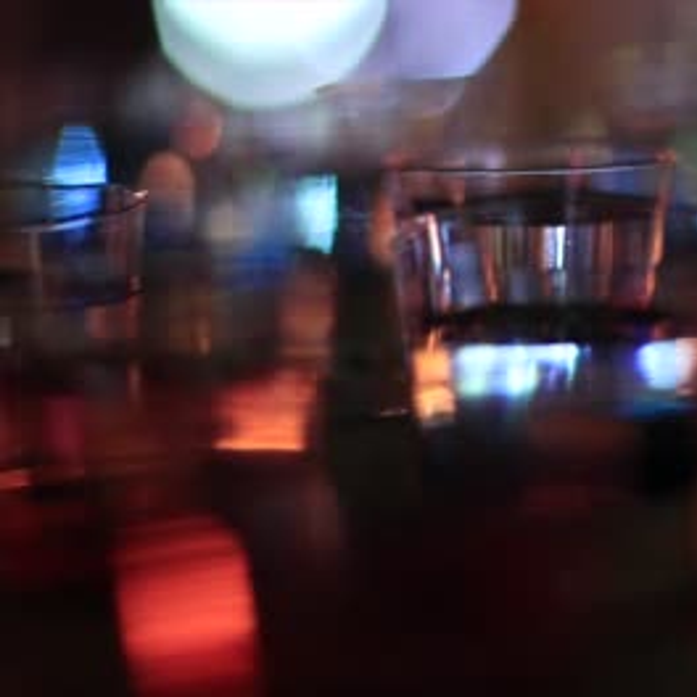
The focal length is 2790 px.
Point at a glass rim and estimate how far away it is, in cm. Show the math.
Location: (539, 159)
Edge pixels: (392, 167), (674, 157)
Apparent size = √((674 − 392)² + (167 − 157)²) = 282 px
Actual size ≈ 6.0 cm
Depth = focal length × actual size ÷ apparent size = 2790 × 6.0 ÷ 282 = 59.4 cm
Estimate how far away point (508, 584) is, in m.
0.42
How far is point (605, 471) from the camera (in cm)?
46.6
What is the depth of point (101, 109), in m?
0.86
